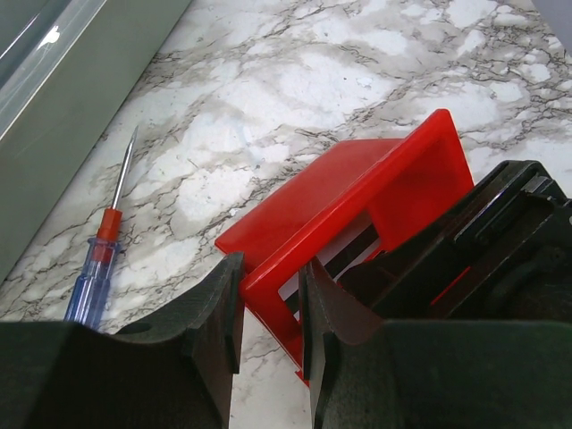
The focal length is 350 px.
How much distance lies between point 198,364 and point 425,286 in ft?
0.344

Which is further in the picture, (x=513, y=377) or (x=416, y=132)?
(x=416, y=132)

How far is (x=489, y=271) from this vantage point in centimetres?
13.1

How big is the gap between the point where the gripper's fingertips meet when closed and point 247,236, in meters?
0.037

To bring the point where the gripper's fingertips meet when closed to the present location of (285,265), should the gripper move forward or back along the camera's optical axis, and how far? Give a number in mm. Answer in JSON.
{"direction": "back", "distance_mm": 20}

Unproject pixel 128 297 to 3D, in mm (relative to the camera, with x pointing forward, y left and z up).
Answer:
(270, 125, -61)

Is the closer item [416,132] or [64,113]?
[416,132]

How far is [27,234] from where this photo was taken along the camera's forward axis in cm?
26.4

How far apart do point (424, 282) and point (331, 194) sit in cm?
6.0

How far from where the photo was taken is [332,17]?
0.354m

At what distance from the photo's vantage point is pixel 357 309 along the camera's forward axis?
0.087 meters

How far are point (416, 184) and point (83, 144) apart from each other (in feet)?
0.833

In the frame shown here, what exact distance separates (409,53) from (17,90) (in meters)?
0.325

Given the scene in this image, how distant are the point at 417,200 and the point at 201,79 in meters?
0.235

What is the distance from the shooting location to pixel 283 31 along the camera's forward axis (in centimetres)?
34.6

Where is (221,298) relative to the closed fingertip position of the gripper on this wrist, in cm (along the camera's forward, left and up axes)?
(-5.3, 1.2, -0.3)

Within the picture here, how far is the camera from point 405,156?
5.90 inches

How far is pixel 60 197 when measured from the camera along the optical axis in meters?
0.288

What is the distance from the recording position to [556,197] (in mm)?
135

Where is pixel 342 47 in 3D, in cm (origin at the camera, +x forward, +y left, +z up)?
(34.4, -5.3, 16.9)

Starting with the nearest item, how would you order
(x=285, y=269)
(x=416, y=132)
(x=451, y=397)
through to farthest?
(x=451, y=397), (x=285, y=269), (x=416, y=132)

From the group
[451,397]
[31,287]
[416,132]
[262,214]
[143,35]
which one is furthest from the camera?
[143,35]

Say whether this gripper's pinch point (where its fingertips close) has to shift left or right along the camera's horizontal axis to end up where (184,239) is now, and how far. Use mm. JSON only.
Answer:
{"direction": "left", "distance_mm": 78}

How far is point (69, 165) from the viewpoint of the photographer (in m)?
0.274

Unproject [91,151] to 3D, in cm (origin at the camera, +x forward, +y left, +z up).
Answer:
(30.1, 17.1, 5.8)

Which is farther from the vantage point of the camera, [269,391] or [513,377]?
[269,391]

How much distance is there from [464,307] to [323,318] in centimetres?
7.5
